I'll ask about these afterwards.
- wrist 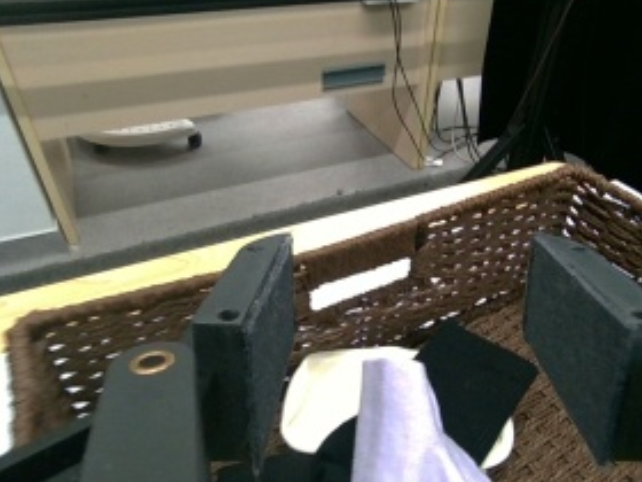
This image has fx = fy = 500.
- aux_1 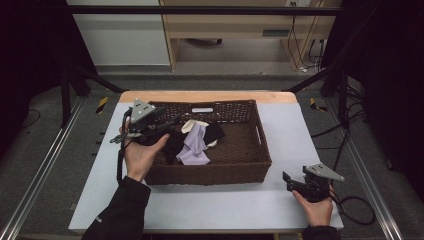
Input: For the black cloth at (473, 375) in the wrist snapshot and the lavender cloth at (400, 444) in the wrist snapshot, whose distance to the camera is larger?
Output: black cloth
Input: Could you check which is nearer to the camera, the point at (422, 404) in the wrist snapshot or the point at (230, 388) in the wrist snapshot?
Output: point at (230, 388) in the wrist snapshot
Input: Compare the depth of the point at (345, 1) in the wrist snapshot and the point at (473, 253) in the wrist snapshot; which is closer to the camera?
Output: point at (473, 253) in the wrist snapshot
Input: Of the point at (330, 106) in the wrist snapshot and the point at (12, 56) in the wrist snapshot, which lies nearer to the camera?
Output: point at (12, 56) in the wrist snapshot
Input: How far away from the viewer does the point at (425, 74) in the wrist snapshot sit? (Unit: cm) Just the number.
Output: 162.5
